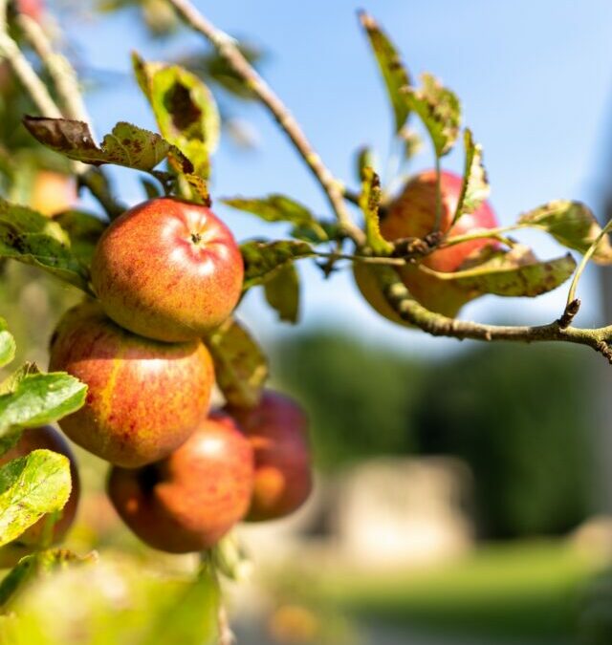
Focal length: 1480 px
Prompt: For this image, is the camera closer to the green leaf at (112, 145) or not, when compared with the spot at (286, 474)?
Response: yep

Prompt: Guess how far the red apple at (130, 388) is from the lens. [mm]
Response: 644 millimetres

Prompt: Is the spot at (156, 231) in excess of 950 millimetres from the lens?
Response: nope

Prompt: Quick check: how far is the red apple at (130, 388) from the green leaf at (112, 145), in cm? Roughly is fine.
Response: 11 centimetres

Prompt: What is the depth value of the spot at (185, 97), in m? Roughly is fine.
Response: 0.71 metres

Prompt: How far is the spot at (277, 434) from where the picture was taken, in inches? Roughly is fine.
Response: 32 inches

